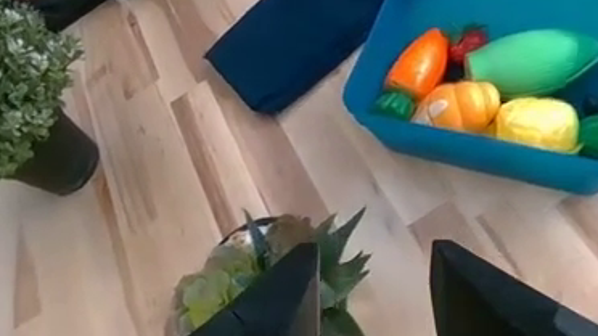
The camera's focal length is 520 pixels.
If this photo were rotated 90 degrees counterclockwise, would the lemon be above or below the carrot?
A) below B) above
B) above

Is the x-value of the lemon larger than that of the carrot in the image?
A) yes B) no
A) yes

